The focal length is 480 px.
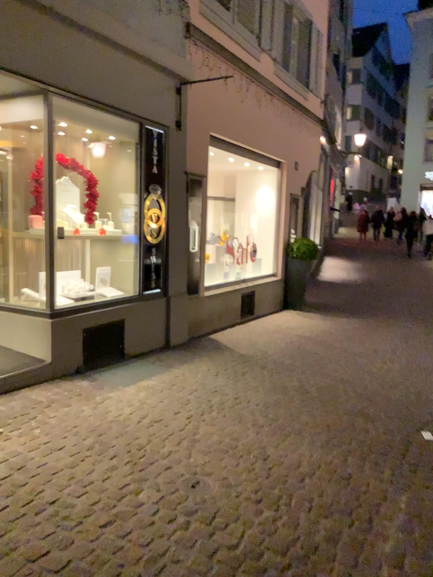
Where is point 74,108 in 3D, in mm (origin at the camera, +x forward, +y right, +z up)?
(4156, -1215, 1498)

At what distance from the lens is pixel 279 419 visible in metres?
3.68

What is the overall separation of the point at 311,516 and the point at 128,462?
1.05 meters

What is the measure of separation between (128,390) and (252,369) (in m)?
1.42

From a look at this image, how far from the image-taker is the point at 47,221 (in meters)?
4.06

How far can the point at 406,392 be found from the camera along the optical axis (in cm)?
478

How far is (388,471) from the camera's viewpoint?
3.01 metres

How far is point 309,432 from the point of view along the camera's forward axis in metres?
3.48

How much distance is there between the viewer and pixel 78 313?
4.35 meters

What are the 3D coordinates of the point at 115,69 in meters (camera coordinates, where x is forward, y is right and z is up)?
(4.54, -0.95, 2.00)

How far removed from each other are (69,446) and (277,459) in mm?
1264

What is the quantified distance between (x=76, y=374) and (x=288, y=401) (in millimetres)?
1883

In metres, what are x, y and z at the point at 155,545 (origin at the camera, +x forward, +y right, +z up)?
(2.05, -0.26, -1.12)

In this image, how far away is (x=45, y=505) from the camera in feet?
7.46

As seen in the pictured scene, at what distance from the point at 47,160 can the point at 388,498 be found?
3472mm

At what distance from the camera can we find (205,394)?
405cm

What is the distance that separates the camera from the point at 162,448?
2.99 meters

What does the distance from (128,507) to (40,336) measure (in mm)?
2254

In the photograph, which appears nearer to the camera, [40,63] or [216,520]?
[216,520]
